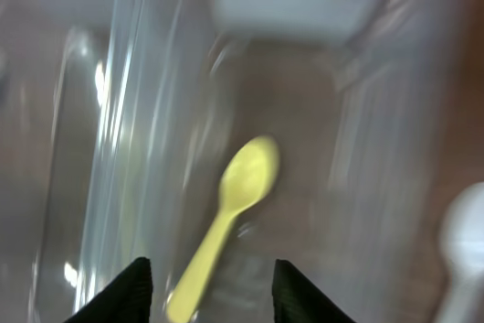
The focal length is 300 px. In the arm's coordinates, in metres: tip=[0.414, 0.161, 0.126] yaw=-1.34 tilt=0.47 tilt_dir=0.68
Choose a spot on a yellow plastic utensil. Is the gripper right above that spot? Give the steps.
Yellow plastic utensil: at (249, 174)
Spot straight below the gripper: (250, 208)
Gap right in the image ≈ 0.001 m
Gap up in the image ≈ 0.026 m
Image right, in the arm's axes = (cos(yaw), sin(yaw)) = (cos(-1.34), sin(-1.34)) = (0.229, -0.973)
Image up, in the arm's axes = (-sin(yaw), cos(yaw)) = (0.973, 0.229)
Move = gap right * image right + gap up * image up = 0.001 * (0.229, -0.973) + 0.026 * (0.973, 0.229) = (0.026, 0.005) m
Goal = tip + move = (0.414, 0.161) + (0.026, 0.005) = (0.440, 0.166) m
Distance to move = sqrt(0.026^2 + 0.005^2) = 0.026 m
Lined up (within 0.02 m)? 0.026 >= 0.02, so no
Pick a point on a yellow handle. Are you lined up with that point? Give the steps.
Yellow handle: at (187, 294)
Spot straight below the gripper: (250, 208)
Gap right in the image ≈ -0.049 m
Gap up in the image ≈ -0.071 m
Image right, in the arm's axes = (cos(yaw), sin(yaw)) = (cos(-1.34), sin(-1.34)) = (0.229, -0.973)
Image up, in the arm's axes = (-sin(yaw), cos(yaw)) = (0.973, 0.229)
Move = gap right * image right + gap up * image up = -0.049 * (0.229, -0.973) + (-0.071) * (0.973, 0.229) = (-0.080, 0.031) m
Goal = tip + move = (0.414, 0.161) + (-0.080, 0.031) = (0.334, 0.192) m
Distance to move = sqrt((-0.080)^2 + 0.031^2) = 0.086 m
Lined up (within 0.02 m)? 0.086 >= 0.02, so no
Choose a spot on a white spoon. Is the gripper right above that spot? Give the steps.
White spoon: at (475, 225)
Spot straight below the gripper: (250, 208)
Gap right in the image ≈ 0.144 m
Gap up in the image ≈ -0.005 m
Image right, in the arm's axes = (cos(yaw), sin(yaw)) = (cos(-1.34), sin(-1.34)) = (0.229, -0.973)
Image up, in the arm's axes = (-sin(yaw), cos(yaw)) = (0.973, 0.229)
Move = gap right * image right + gap up * image up = 0.144 * (0.229, -0.973) + (-0.005) * (0.973, 0.229) = (0.028, -0.141) m
Goal = tip + move = (0.414, 0.161) + (0.028, -0.141) = (0.442, 0.020) m
Distance to move = sqrt(0.028^2 + (-0.141)^2) = 0.144 m
Lined up (within 0.02 m)? 0.144 >= 0.02, so no
